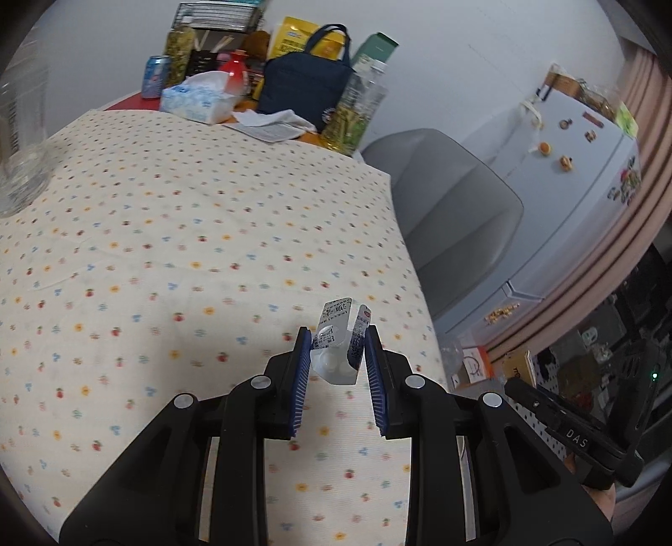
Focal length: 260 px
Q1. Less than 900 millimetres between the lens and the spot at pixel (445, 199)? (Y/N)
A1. Y

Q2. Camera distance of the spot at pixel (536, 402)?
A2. about 144 millimetres

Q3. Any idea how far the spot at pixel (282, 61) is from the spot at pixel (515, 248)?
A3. about 1025 millimetres

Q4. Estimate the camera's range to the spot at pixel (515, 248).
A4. about 862 millimetres

